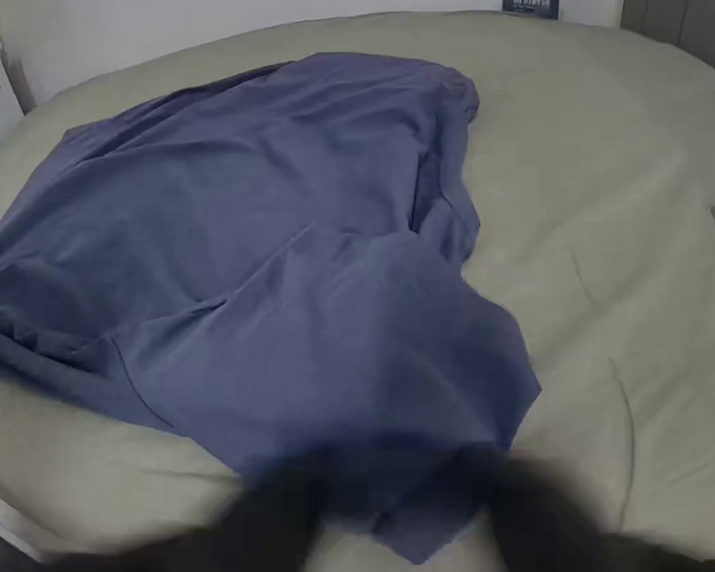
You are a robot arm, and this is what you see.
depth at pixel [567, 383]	0.15 metres
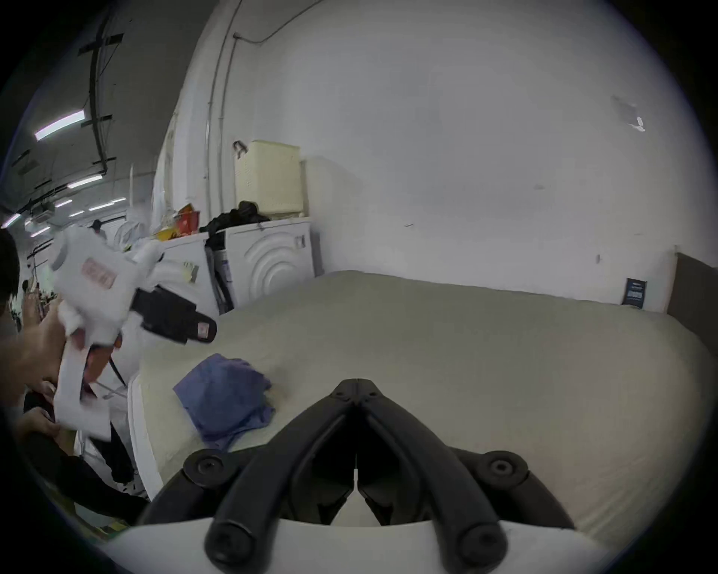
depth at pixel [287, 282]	1.14 metres
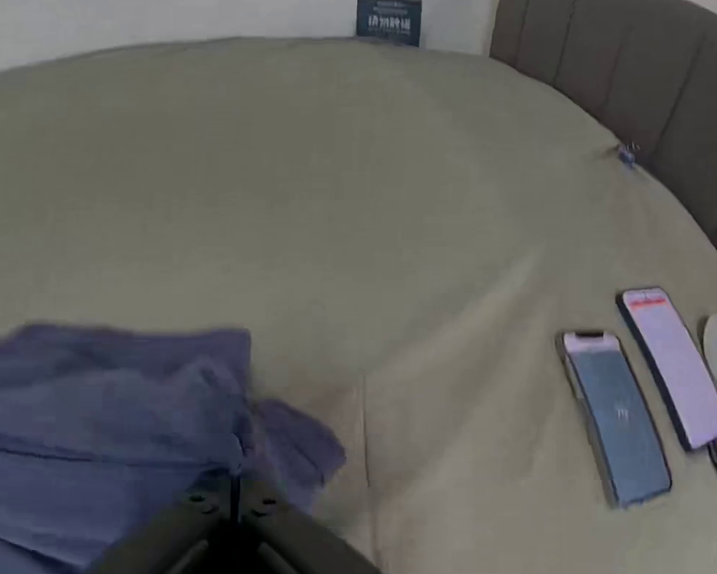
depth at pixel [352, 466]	0.22 metres
